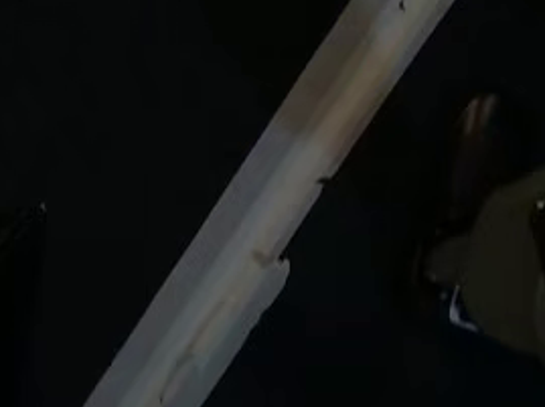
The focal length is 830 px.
Is the point at [169, 227] less than 0.36 m away from where the picture was taken?
=> No
depth of the point at [381, 15]
Measure in m.
=> I'd say 0.636 m.
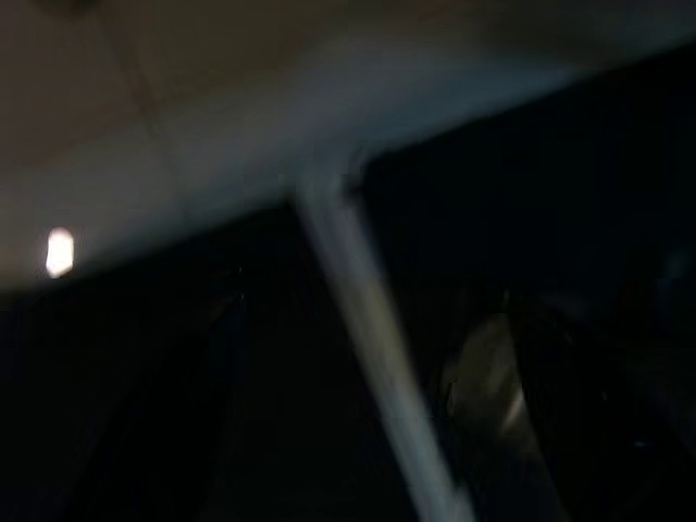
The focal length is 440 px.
Is the point at [384, 390] less than 1.1 m away from where the picture was taken?
=> Yes
depth of the point at [404, 445]
Measure in m.
=> I'd say 0.572 m.
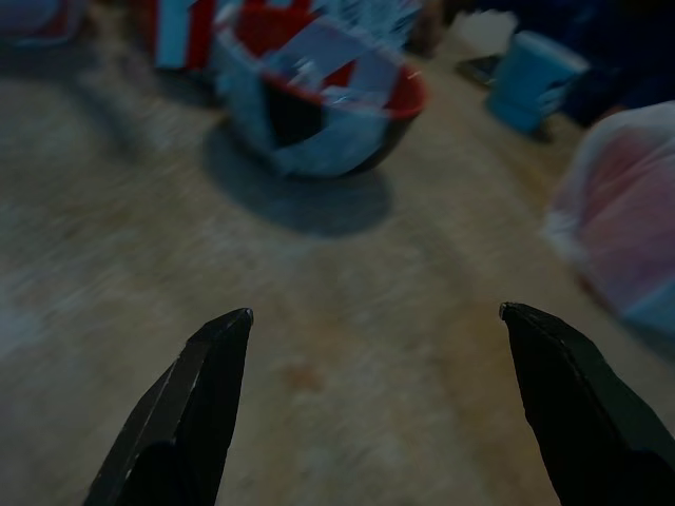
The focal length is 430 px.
Is the point at [35, 442] less than 0.1 m away from where the picture was taken?
=> No
depth of the point at [538, 237]
Measure in m.
=> I'd say 0.365 m.
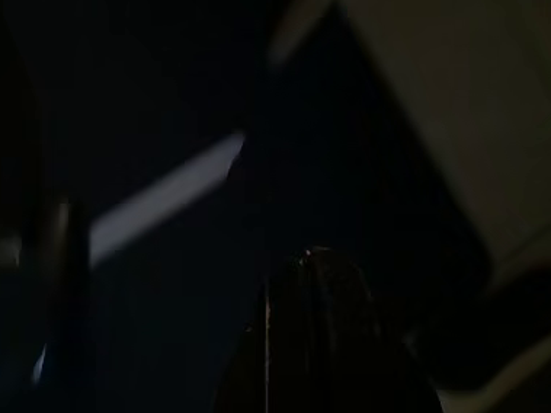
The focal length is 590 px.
Is the point at [484, 221] less than 1 m away from where the picture was taken?
=> Yes
depth of the point at [188, 189]
Measure in m.
=> I'd say 0.608 m.
